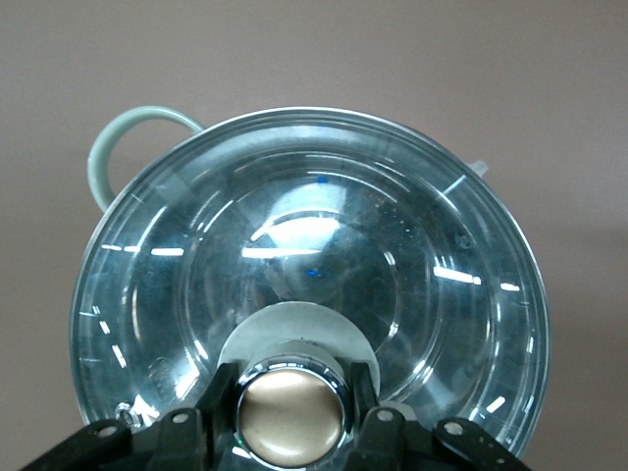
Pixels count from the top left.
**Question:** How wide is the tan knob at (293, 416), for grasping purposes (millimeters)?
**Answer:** About 37 millimeters

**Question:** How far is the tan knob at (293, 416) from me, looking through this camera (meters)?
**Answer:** About 0.137 meters

